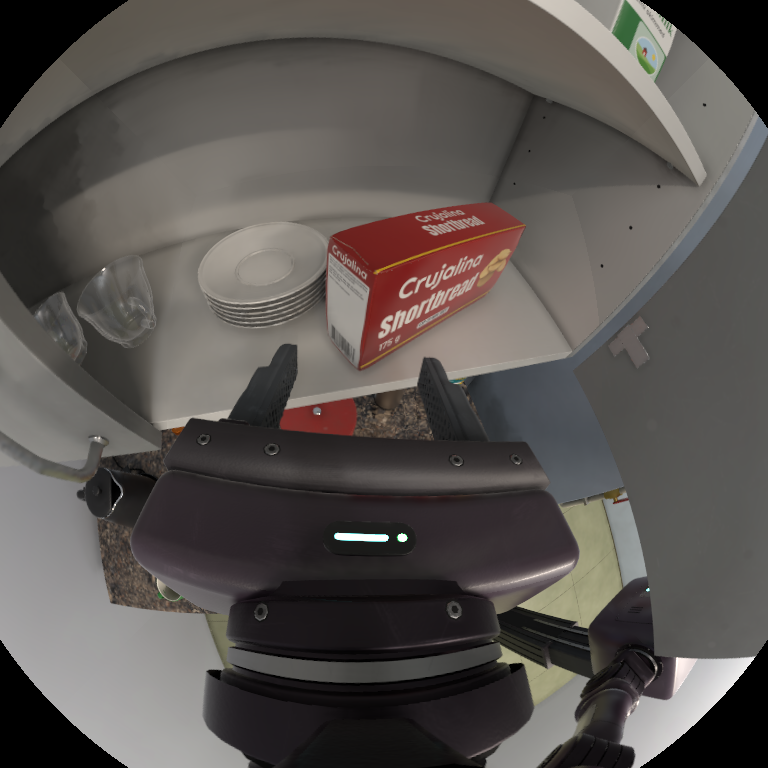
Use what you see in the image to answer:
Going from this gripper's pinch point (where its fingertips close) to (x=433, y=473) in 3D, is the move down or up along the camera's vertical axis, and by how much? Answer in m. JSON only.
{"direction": "down", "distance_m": 0.035}

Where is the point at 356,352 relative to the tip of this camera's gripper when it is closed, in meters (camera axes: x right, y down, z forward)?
(-0.008, -0.014, 0.060)

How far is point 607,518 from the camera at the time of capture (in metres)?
1.625

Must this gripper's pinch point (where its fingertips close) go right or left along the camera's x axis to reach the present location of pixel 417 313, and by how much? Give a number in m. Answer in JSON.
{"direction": "right", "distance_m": 0.042}

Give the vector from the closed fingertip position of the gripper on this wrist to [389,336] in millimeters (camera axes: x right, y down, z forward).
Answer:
(19, -27, 61)

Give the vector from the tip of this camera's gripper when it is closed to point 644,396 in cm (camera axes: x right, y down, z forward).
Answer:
(30.9, 2.5, 5.3)

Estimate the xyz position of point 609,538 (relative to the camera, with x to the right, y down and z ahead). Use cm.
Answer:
(191.1, 131.0, 154.3)

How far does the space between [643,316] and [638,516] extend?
0.247 m

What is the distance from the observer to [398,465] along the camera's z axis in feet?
0.231

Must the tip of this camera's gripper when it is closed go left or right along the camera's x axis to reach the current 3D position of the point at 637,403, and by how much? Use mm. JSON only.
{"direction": "right", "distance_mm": 307}

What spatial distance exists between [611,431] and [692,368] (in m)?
0.138

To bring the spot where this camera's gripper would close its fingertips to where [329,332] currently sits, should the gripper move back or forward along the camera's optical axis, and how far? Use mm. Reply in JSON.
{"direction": "forward", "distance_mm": 82}

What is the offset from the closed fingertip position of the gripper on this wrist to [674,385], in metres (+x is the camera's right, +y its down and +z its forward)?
(0.318, 0.013, 0.013)

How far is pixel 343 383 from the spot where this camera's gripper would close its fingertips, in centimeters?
7.6

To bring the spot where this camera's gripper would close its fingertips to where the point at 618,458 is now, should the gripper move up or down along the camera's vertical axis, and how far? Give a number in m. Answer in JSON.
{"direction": "down", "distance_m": 0.106}

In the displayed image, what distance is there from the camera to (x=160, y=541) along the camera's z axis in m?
0.037

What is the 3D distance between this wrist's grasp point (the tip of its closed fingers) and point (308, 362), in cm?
9.3

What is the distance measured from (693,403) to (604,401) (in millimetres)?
125

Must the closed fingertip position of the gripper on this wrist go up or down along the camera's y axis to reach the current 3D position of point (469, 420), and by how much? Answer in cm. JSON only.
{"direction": "down", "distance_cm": 2.7}

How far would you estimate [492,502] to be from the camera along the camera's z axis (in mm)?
62
